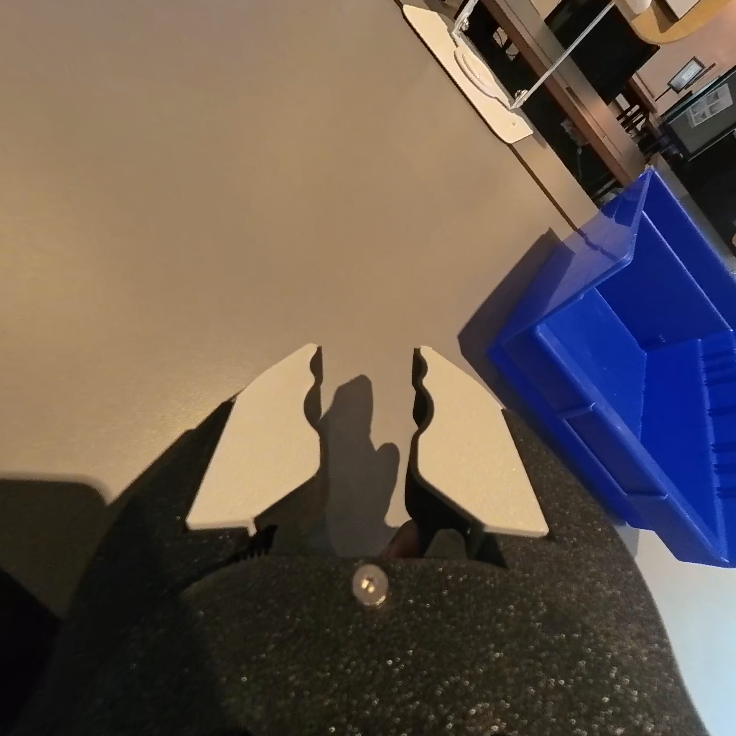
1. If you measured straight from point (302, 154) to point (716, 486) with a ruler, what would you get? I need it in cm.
Looks like 39 centimeters.
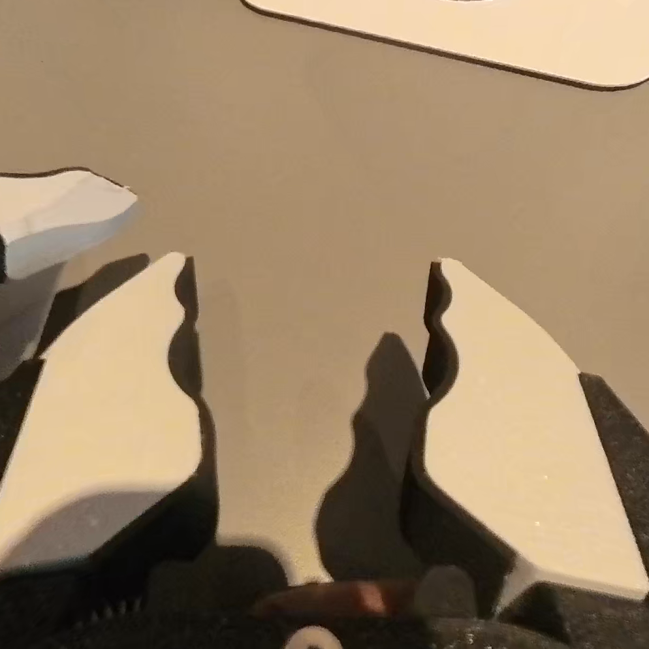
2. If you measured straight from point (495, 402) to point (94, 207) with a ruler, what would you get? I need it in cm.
Looks like 12 centimeters.
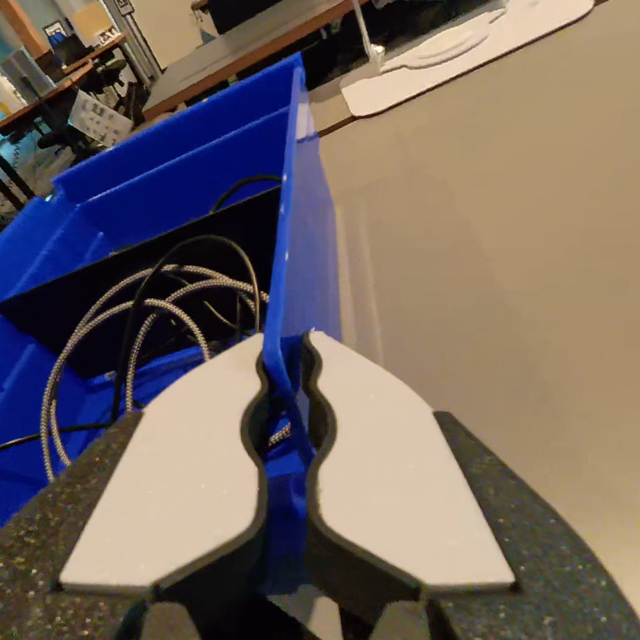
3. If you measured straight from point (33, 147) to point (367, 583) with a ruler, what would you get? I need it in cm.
Looks like 621 centimeters.
